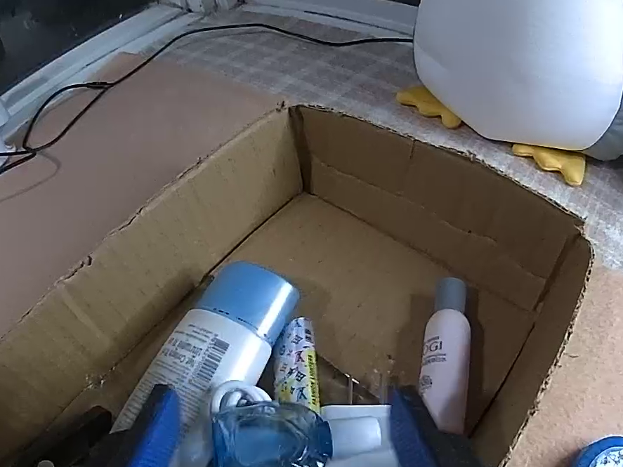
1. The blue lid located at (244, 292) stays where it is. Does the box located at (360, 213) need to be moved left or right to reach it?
Left
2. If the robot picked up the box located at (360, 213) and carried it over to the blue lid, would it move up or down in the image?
Down
